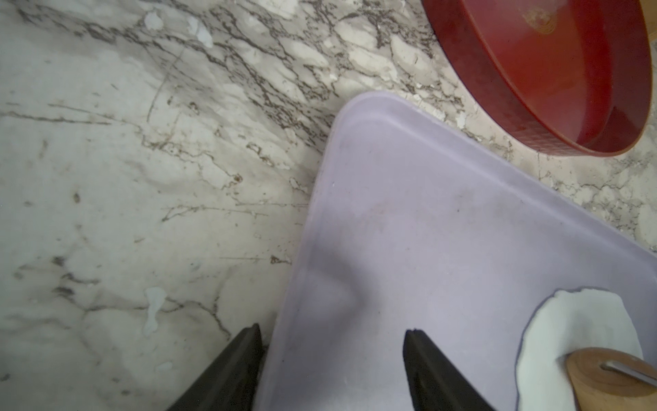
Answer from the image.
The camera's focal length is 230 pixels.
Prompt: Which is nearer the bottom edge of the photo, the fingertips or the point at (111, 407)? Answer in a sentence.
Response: The point at (111, 407) is nearer the bottom of the photo than the fingertips.

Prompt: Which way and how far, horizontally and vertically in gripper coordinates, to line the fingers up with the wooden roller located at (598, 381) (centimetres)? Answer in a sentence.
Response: To line the gripper up with the wooden roller located at (598, 381) in its own frame, it should move 15.1 centimetres to the right and 5.2 centimetres down.

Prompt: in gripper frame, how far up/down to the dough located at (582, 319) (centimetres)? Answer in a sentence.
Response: The TCP, moving up or down in the end effector's frame to center on the dough located at (582, 319), needs to go 5.9 centimetres down.

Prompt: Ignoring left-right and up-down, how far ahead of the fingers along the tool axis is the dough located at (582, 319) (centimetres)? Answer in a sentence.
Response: The approach depth from the fingertips to the dough located at (582, 319) is about 5.7 centimetres.

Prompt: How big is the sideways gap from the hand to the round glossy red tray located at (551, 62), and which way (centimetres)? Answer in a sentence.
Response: Taken left-right from the claw, the round glossy red tray located at (551, 62) is located 20.0 centimetres to the right.

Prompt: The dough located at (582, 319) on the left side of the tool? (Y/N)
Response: N.

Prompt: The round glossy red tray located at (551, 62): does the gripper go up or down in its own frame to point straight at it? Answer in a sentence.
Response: In the end effector's frame, the vertical direction toward the round glossy red tray located at (551, 62) is up.

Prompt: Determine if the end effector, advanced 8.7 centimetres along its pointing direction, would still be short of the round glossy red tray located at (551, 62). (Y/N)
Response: Y.

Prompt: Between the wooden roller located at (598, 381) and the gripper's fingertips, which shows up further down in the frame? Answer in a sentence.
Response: In the frame, the wooden roller located at (598, 381) appears further down.

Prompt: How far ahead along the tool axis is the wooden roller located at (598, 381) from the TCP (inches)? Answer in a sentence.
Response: The fingertips would come level with the wooden roller located at (598, 381) after a forward move of 0.5 inches.

